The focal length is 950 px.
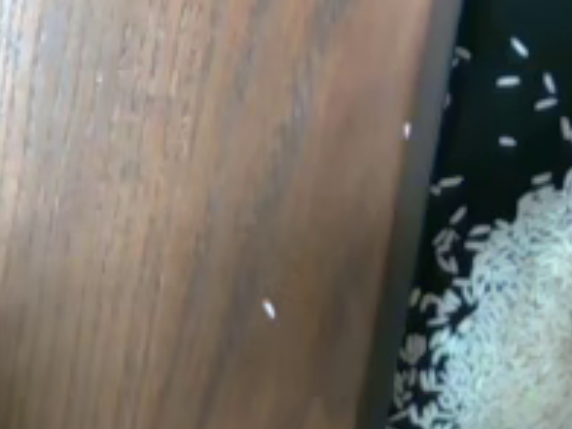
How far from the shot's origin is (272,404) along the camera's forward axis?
314 millimetres

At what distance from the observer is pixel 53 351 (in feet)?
0.967

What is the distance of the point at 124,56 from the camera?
27.9 cm

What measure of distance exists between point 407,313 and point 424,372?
0.024m

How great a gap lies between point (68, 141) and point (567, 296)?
6.39 inches

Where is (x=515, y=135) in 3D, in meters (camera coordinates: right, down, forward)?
(0.067, -0.024, 0.306)

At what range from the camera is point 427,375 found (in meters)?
0.318

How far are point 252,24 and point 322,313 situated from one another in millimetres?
93

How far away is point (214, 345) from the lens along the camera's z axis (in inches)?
12.01

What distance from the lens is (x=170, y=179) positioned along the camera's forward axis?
0.290m

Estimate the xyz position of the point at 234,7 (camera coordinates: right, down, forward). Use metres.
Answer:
(-0.016, -0.061, 0.282)

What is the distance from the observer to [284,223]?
0.986 feet

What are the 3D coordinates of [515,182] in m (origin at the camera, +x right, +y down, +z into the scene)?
(0.067, -0.010, 0.309)

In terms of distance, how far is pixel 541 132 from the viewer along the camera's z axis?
307 mm

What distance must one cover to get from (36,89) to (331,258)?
0.346ft

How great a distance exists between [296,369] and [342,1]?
0.116 m

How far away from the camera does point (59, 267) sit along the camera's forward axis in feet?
0.948

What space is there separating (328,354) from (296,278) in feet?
0.091
